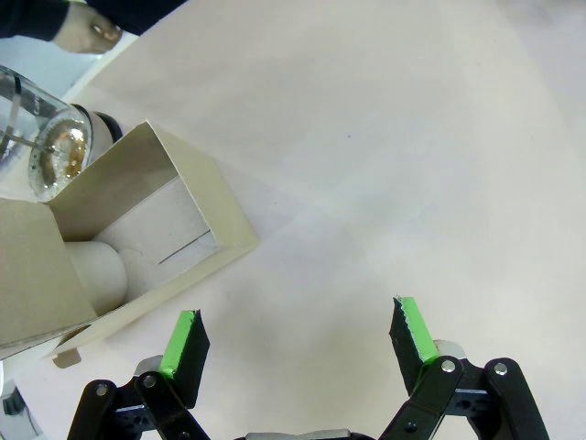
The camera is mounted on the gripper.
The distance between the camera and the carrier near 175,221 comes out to 10 inches.
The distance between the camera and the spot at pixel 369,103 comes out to 10 inches.
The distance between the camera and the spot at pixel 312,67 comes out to 10 inches.
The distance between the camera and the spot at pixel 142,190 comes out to 10 inches.
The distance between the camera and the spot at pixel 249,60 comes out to 10 inches.
